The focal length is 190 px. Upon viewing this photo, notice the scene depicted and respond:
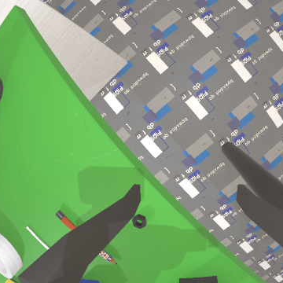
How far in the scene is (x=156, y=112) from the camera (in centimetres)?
112.3

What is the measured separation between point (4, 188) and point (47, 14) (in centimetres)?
43.4

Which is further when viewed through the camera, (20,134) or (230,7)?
(230,7)

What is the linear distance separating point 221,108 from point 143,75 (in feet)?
1.671

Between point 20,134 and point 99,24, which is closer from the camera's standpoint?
point 20,134

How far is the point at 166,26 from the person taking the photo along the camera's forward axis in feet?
3.329

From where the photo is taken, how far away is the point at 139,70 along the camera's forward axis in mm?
1101

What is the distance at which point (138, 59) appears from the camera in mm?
1091

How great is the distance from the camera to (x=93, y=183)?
0.775 feet

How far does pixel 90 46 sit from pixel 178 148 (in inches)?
29.89

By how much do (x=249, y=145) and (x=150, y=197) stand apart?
1.040m

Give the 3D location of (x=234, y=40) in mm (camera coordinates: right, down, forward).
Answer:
(539, -626, 936)

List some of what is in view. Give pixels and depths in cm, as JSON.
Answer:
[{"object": "pencil", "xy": [73, 226], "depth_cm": 25.3}, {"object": "nut", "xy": [138, 223], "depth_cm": 23.0}]

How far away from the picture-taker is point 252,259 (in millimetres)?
1168

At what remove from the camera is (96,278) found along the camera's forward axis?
27.9 cm

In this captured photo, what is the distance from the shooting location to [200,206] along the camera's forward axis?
3.851 feet

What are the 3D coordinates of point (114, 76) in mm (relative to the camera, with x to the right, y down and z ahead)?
(-181, -403, 1142)
